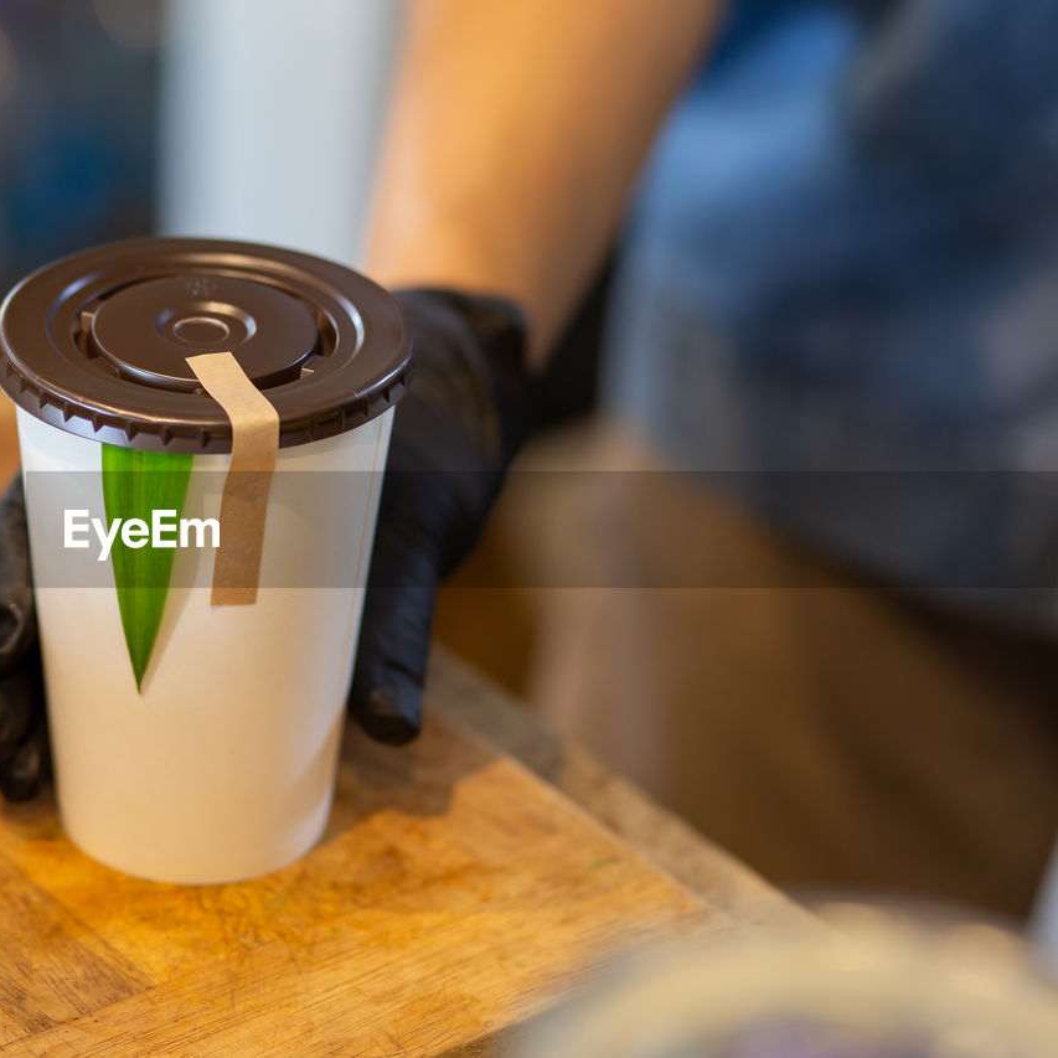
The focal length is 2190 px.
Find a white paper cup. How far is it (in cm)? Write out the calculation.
Position in the image: (205, 665)
Edge pixels: (175, 878), (252, 249)
Size in pixels = sqrt((252 - 175)^2 + (878 - 249)^2) = 634 px
Real size: about 13.7 cm
Depth = focal length * real size / size in pixels = 2190 * 13.7 / 634 = 47.3 cm
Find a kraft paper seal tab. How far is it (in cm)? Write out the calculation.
Position in the image: (241, 476)
Edge pixels: (228, 352), (244, 604)
Size in pixels = sqrt((244 - 228)^2 + (604 - 352)^2) = 253 px
Real size: about 5.0 cm
Depth = focal length * real size / size in pixels = 2190 * 5.0 / 253 = 43.3 cm
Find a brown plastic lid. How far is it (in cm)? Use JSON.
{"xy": [179, 311], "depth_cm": 46.6}
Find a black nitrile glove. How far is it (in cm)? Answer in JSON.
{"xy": [403, 566], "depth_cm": 51.8}
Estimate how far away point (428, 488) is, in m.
0.530
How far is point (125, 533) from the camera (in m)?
0.441
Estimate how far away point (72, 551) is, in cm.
45.4
